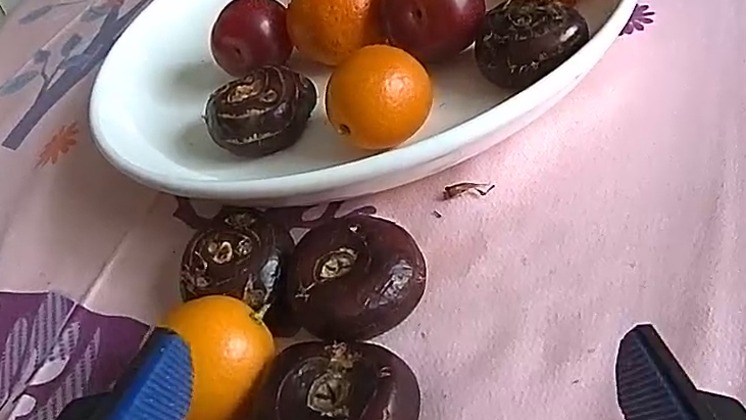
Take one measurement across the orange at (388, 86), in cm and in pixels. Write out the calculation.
True size ≈ 3.5 cm
Edge pixels: (341, 134), (416, 59)
Apparent size = √((416 − 341)² + (134 − 59)²) = 106 px
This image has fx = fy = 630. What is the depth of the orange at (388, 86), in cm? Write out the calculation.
Depth = focal length × true size / apparent size = 630 × 3.5 / 106 = 20.8 cm
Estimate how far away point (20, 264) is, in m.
0.250
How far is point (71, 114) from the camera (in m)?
0.333
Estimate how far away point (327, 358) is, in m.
0.158
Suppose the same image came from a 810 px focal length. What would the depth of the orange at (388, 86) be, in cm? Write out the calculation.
Depth = focal length × true size / apparent size = 810 × 3.5 / 106 = 26.7 cm
